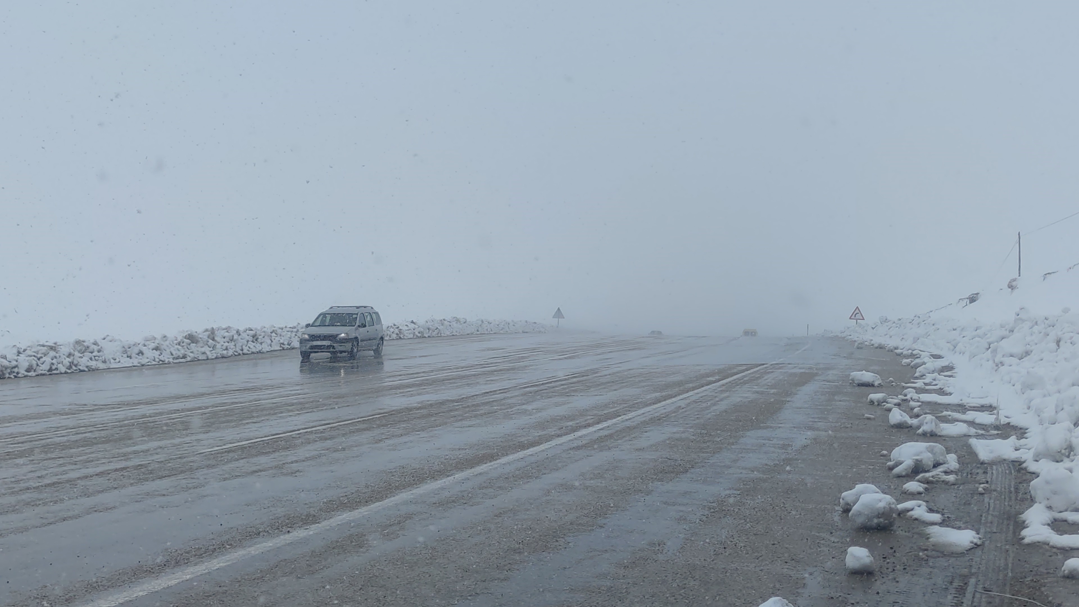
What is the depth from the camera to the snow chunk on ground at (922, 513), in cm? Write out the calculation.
Edge pixels: (897, 505), (942, 519)
True size across the line of sight ≈ 38.4 cm
Size in the image = √((942 - 897)² + (519 - 505)²) = 47 px
Focal length ≈ 810 px
Distance from the camera = focal length · true size / size in the image = 810 · 38.4 / 47 = 661.8 cm
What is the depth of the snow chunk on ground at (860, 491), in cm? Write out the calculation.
Edge pixels: (840, 508), (877, 487)
True size across the line of sight ≈ 34.5 cm
Size in the image = √((877 - 840)² + (508 - 487)²) = 43 px
Distance from the camera = focal length · true size / size in the image = 810 · 34.5 / 43 = 649.9 cm
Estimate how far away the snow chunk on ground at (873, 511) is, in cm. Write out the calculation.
Edge pixels: (849, 513), (897, 512)
True size across the line of sight ≈ 36.3 cm
Size in the image = √((897 - 849)² + (513 - 512)²) = 48 px
Distance from the camera = focal length · true size / size in the image = 810 · 36.3 / 48 = 612.6 cm
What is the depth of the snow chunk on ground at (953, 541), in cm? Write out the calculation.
Edge pixels: (927, 537), (981, 544)
True size across the line of sight ≈ 38.5 cm
Size in the image = √((981 - 927)² + (544 - 537)²) = 54 px
Distance from the camera = focal length · true size / size in the image = 810 · 38.5 / 54 = 577.5 cm
